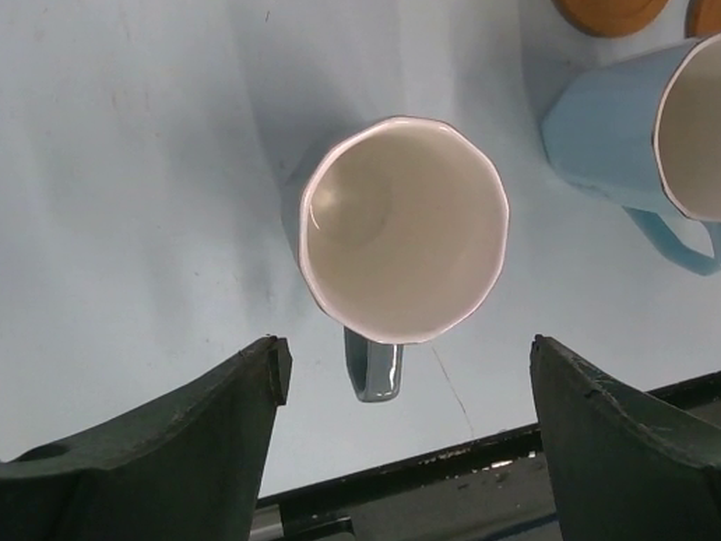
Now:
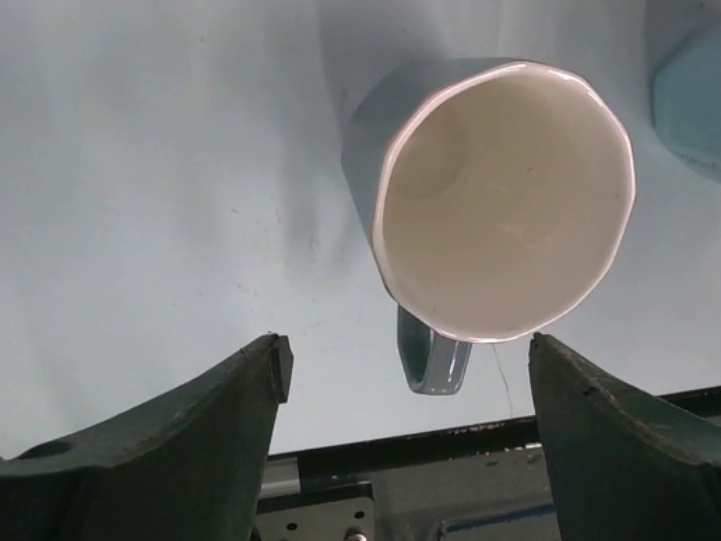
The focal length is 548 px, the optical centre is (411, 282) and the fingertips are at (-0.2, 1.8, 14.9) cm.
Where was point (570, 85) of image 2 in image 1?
[440, 131]
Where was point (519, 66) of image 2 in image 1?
[400, 121]
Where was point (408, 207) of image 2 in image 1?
[347, 251]
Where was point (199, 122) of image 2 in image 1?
[158, 203]
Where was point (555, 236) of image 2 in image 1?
[461, 254]
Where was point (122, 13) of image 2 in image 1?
[89, 121]
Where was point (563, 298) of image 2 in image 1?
[470, 299]
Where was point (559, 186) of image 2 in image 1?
[458, 214]
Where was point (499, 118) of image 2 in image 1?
[408, 168]
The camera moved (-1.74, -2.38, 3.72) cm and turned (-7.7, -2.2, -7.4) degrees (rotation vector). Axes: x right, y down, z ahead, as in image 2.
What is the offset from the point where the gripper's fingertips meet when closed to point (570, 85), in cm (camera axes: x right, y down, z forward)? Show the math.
Match in image 1: (440, 131)
Lens distortion: small
Corrected for the turn = (440, 131) rotated by (7.7, 2.2, 7.4) degrees = (488, 54)
Parallax in x = 488 - 570 = -82 px
Pixels from centre = 488 - 411 = 77 px
Depth = (focal length · move right - pixels from centre · move ahead) / parallax = (548 · (-1.74) - 77 · 3.72) / (-82) = (-953.52 - 286.44) / (-82) = -1239.96 / (-82) = 15.1 cm
Right of the camera = (x - centre x) · depth / focal length = (570 - 411) · 15.1 / 548 = 4.4 cm
Down from the camera = (y - centre y) · depth / focal length = (85 - 282) · 15.1 / 548 = -5.4 cm
From the fingertips = (right, down, depth) - fingertips = (4.4, -5.4, 15.1) - (-0.2, 1.8, 14.9) = (4.6, -7.2, 0.2) cm
Would the fingertips close on that exact spot? no
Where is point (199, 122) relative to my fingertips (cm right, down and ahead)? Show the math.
Match in image 1: (158, 203)
Lens distortion: small
Corrected for the turn = (158, 203) rotated by (7.7, 2.2, 7.4) degrees = (192, 96)
Parallax in y = 96 - 122 = -26 px
Pixels from centre = 96 - 282 = -186 px
Depth = (focal length · move down - pixels from centre · move ahead) / parallax = (548 · (-2.38) - (-186) · 3.72) / (-26) = (-1304.24 - (-691.92)) / (-26) = -612.32 / (-26) = 23.6 cm
Right of the camera = (x - centre x) · depth / focal length = (199 - 411) · 23.6 / 548 = -9.1 cm
Down from the camera = (y - centre y) · depth / focal length = (122 - 282) · 23.6 / 548 = -6.9 cm
From the fingertips = (right, down, depth) - fingertips = (-9.1, -6.9, 23.6) - (-0.2, 1.8, 14.9) = (-8.9, -8.7, 8.7) cm
Would the fingertips close on that exact spot? no
